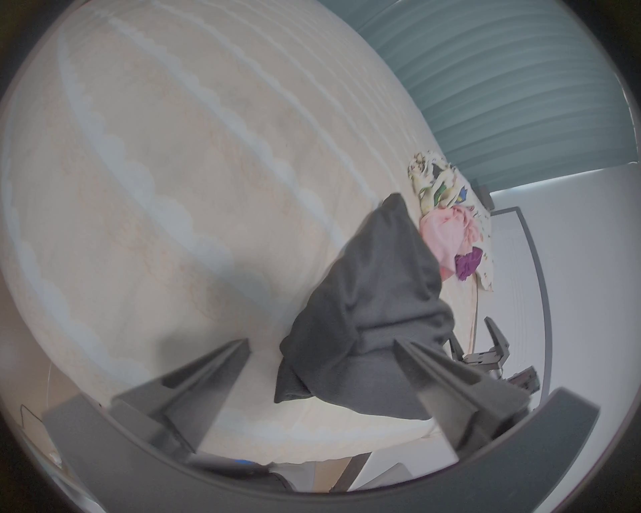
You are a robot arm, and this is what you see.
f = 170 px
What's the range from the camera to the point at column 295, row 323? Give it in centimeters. around 10.5 cm
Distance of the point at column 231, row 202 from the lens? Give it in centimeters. around 9.1 cm
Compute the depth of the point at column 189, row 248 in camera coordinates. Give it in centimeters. around 7.5 cm
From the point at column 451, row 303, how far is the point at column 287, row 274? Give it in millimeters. around 502 mm
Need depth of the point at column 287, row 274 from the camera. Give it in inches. around 4.3 in
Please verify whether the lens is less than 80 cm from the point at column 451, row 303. yes
